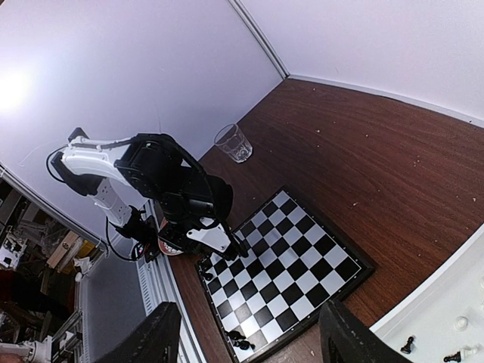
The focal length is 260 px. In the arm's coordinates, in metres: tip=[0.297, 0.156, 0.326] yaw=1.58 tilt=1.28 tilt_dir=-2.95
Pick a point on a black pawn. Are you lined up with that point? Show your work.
Black pawn: pixel (405, 349)
Spot straight below the gripper: (367, 355)
Offset right in the picture ≈ 0.055 m
Offset up in the picture ≈ -0.008 m, ignoring height (the point only appears above the landing spot because of the viewpoint)
Picture right, in the arm's axes = (cos(yaw), sin(yaw)) = (cos(1.58), sin(1.58)) = (-0.009, 1.000)
Picture up, in the arm's axes = (-sin(yaw), cos(yaw)) = (-1.000, -0.009)
Move = offset right · picture right + offset up · picture up = 0.055 · (-0.009, 1.000) + (-0.008) · (-1.000, -0.009) = (0.008, 0.055) m
New position = tip + move = (0.297, 0.156) + (0.008, 0.055) = (0.305, 0.211) m
Length of the move = √(0.008² + 0.055²) = 0.056 m
Lined up (within 0.02 m)? 0.056 ≥ 0.02, so no
